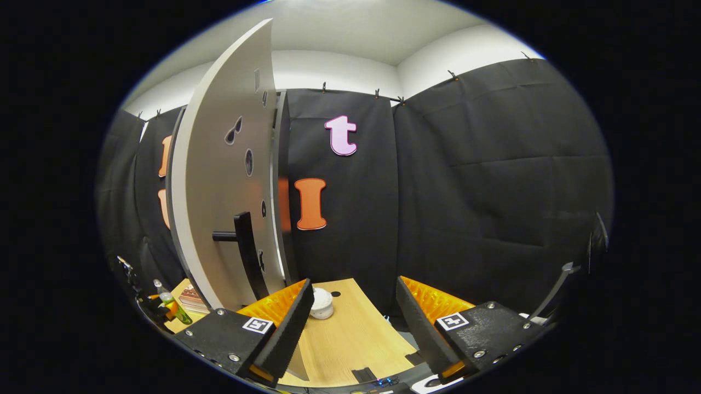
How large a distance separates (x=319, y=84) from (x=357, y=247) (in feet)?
2.24

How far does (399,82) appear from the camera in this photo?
27.63 inches

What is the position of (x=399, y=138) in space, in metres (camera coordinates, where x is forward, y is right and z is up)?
(0.490, 0.148, 0.217)

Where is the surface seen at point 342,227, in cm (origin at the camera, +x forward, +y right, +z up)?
(44.8, -2.4, -7.7)

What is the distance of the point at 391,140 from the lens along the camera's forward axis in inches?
19.10

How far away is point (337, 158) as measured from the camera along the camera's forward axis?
0.44 meters

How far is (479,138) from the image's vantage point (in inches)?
10.04

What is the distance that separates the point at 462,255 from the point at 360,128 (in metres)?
0.45

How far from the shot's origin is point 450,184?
13.60 inches

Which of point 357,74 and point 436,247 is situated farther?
point 357,74

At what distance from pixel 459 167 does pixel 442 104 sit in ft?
0.62

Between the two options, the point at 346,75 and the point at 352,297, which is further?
the point at 346,75

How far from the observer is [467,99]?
253 millimetres

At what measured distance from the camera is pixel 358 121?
45.3cm

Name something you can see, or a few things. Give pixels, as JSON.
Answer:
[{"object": "door", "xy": [219, 186]}]

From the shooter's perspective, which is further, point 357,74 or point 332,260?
point 357,74

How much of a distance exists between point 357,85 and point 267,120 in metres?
0.68

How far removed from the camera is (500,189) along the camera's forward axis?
0.23 m
